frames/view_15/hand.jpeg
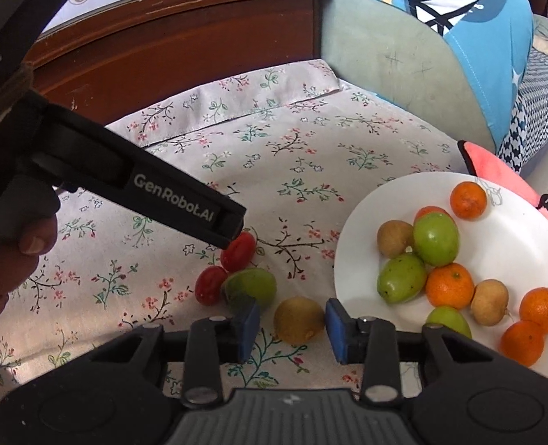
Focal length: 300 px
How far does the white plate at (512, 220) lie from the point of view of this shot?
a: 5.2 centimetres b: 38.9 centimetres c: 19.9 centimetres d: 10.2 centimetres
c: 19.9 centimetres
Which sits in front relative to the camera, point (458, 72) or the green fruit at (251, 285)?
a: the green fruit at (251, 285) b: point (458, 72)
a: the green fruit at (251, 285)
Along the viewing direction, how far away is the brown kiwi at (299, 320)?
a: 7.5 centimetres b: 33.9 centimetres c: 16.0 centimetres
c: 16.0 centimetres
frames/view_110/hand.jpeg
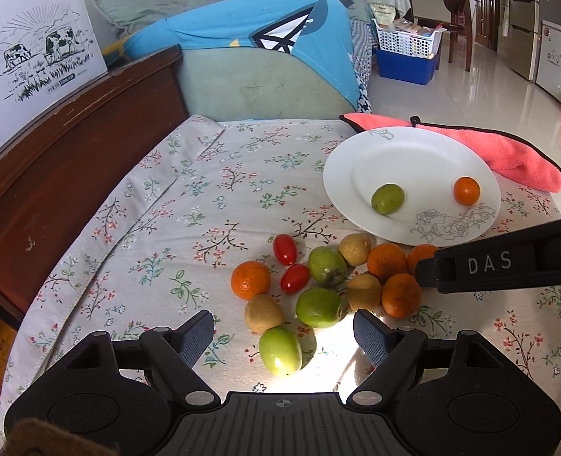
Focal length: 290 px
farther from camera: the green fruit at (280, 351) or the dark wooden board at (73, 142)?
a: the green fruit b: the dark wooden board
b: the dark wooden board
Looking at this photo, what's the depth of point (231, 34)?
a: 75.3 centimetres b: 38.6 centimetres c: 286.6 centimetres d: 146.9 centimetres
b: 38.6 centimetres
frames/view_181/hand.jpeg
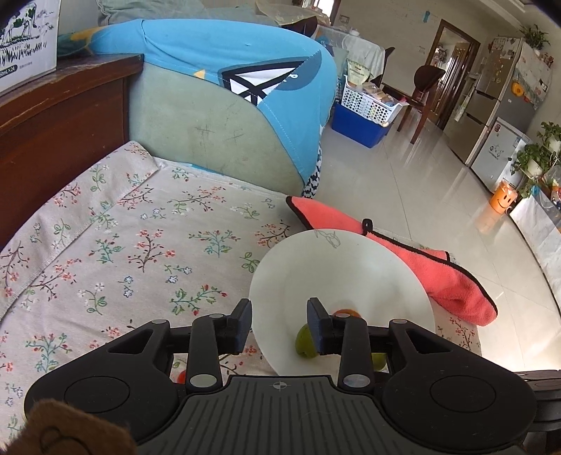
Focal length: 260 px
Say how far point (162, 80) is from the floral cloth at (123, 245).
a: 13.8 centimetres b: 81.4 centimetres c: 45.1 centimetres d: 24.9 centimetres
d: 24.9 centimetres
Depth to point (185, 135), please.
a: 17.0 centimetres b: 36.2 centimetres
b: 36.2 centimetres
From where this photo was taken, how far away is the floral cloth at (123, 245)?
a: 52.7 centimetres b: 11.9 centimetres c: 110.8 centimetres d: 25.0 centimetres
d: 25.0 centimetres
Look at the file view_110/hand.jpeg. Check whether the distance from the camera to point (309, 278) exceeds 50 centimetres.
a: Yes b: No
b: No
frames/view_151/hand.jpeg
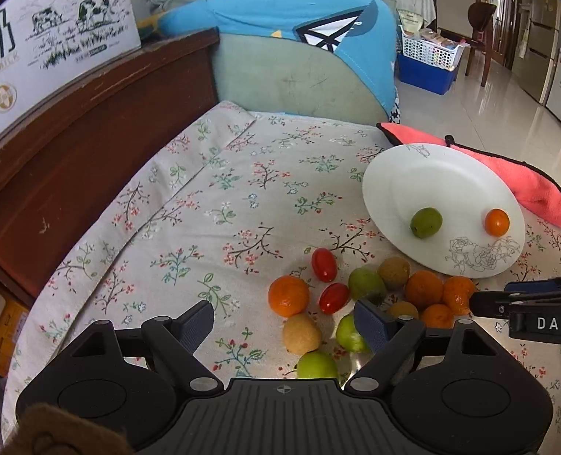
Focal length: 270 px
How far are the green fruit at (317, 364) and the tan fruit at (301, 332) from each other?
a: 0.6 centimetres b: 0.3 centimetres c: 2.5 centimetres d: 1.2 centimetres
c: 2.5 centimetres
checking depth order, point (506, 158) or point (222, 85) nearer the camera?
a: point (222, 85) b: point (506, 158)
b: point (506, 158)
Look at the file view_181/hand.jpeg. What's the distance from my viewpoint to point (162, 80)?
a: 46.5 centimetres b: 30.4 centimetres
b: 30.4 centimetres
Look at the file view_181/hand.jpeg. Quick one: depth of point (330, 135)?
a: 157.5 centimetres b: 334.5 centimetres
a: 157.5 centimetres
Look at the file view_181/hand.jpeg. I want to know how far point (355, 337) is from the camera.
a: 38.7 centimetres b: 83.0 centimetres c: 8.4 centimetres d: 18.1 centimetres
c: 8.4 centimetres
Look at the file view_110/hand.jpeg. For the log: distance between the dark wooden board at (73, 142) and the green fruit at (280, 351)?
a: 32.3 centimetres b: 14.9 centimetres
a: 32.3 centimetres
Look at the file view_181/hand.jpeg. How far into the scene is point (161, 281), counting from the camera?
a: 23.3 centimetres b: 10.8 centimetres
a: 23.3 centimetres
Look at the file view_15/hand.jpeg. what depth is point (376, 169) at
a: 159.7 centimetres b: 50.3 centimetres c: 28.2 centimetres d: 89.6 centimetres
c: 28.2 centimetres
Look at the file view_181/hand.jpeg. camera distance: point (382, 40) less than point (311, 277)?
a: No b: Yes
a: No
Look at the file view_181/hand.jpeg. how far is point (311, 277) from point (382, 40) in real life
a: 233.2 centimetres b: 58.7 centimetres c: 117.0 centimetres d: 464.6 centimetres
d: 464.6 centimetres
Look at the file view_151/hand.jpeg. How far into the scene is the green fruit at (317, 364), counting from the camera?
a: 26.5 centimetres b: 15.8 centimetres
b: 15.8 centimetres
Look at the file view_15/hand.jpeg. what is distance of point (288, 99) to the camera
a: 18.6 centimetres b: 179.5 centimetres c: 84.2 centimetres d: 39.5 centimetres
d: 39.5 centimetres
